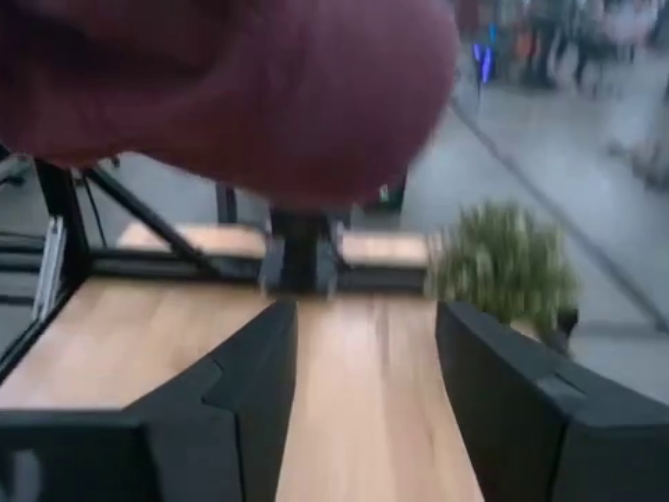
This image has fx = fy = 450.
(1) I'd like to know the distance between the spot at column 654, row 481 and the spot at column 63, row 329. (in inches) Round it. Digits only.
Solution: 29
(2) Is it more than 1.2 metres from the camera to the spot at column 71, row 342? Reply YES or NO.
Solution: NO
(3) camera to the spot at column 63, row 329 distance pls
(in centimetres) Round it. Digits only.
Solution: 63
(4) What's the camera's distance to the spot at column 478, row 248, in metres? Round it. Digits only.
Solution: 0.53
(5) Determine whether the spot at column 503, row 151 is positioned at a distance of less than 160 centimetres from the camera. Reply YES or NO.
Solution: NO
